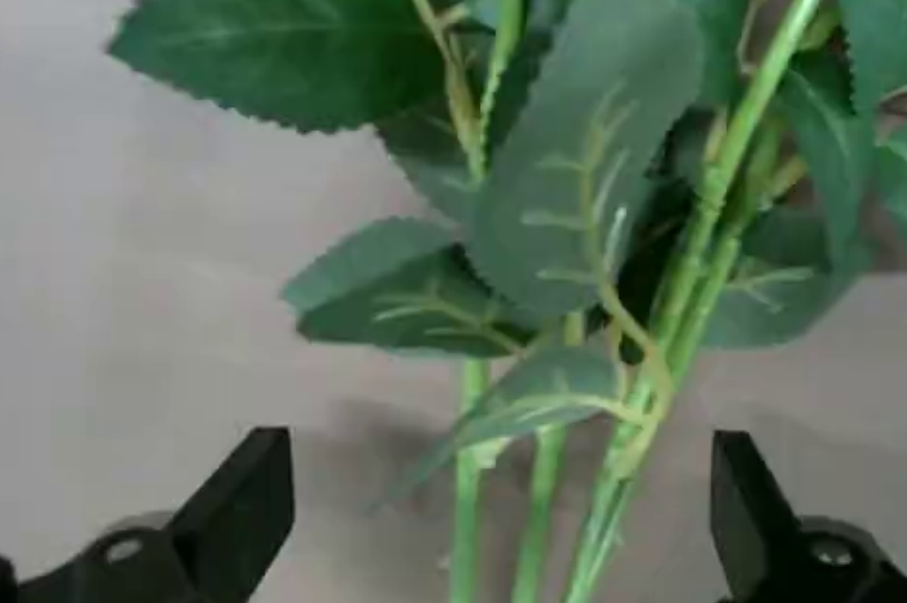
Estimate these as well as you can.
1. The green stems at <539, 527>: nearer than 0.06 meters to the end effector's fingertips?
Yes.
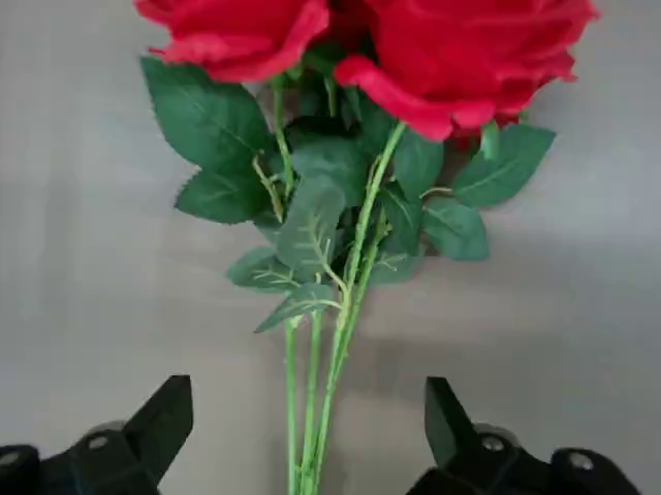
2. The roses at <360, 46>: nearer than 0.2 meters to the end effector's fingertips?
Yes.
